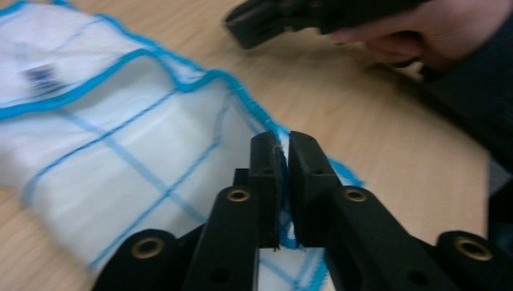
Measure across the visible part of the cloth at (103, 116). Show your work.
Physical span ≈ 12.6 cm
Endpoints: (21, 198), (170, 52)
Apparent span = sqrt((170 - 21)^2 + (198 - 52)^2) = 209 px
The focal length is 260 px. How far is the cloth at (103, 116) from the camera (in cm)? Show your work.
Distance from the camera = focal length * physical span / apparent span = 260 * 12.6 / 209 = 15.7 cm
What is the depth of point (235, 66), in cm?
20.8
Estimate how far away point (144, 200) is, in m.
0.136
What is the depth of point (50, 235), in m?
0.125
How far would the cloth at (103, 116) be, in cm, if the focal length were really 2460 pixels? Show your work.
Distance from the camera = focal length * physical span / apparent span = 2460 * 12.6 / 209 = 148.3 cm
